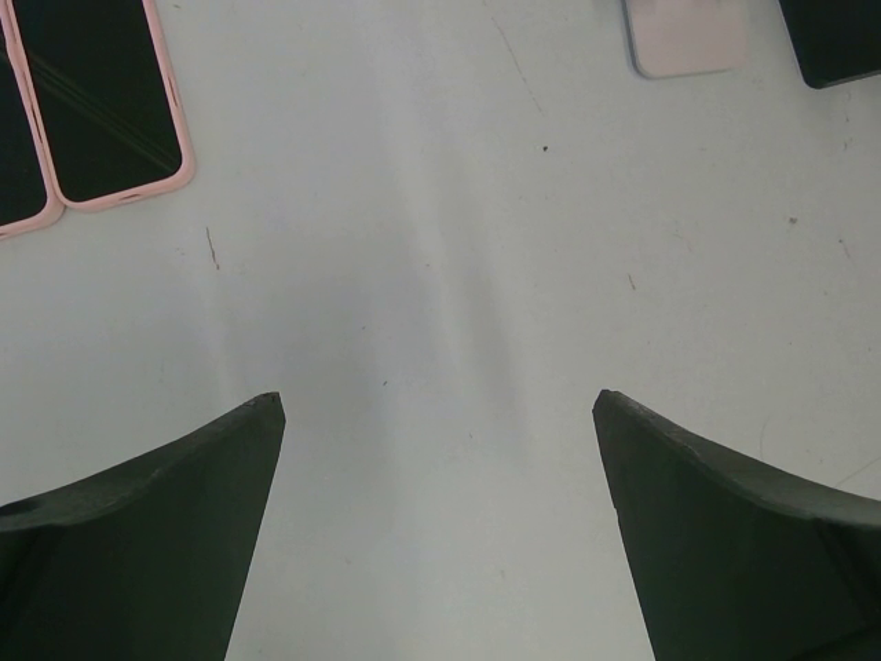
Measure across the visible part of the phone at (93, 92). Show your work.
True span ≈ 7.6 cm
Endpoints: (34, 109), (171, 72)
Span in pixels = sqrt((171 - 34)^2 + (109 - 72)^2) = 142 px
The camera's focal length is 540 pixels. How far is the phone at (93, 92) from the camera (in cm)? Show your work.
Depth = focal length * true span / span in pixels = 540 * 7.6 / 142 = 28.9 cm
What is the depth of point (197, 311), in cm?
29.7
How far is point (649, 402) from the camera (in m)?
0.305
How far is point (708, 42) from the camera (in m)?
0.315
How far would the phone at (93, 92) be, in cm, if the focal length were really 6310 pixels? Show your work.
Depth = focal length * true span / span in pixels = 6310 * 7.6 / 142 = 337.7 cm
